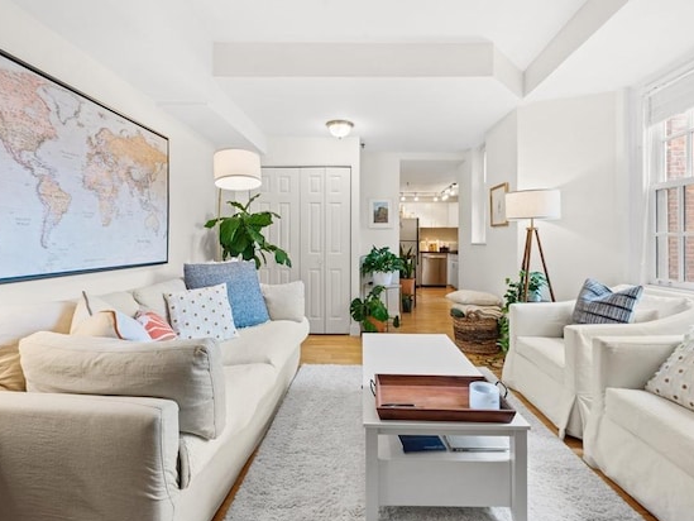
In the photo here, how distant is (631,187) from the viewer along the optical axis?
3243 millimetres

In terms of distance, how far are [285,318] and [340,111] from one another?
2.12 metres

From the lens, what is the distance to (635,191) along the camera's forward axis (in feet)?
10.6

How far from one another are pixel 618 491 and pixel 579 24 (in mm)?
2819

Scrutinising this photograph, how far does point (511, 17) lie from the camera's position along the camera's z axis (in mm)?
2725

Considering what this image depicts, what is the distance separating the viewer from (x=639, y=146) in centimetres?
318

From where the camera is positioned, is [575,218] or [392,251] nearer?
[575,218]

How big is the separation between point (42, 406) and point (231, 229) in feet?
8.59

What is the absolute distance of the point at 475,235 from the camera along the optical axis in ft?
17.5

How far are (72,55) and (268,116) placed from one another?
2.06 m

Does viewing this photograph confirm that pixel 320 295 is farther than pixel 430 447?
Yes

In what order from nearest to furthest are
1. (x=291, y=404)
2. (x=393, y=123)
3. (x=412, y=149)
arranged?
(x=291, y=404) → (x=393, y=123) → (x=412, y=149)

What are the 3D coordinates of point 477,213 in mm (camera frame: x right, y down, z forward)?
(1816, -660, 5373)

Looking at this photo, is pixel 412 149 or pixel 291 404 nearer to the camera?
pixel 291 404

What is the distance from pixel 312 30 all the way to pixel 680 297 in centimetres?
312

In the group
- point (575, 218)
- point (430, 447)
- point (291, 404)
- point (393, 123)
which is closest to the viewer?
point (430, 447)

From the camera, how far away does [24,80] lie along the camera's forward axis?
180 centimetres

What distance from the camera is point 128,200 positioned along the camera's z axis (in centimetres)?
259

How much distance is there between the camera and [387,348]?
100.0 inches

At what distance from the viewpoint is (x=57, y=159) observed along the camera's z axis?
199 cm

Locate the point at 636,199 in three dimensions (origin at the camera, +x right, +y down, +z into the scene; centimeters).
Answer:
(243, -51, 321)

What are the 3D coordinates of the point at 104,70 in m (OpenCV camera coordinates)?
(-1.48, -1.16, 2.41)

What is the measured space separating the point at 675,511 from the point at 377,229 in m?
4.52
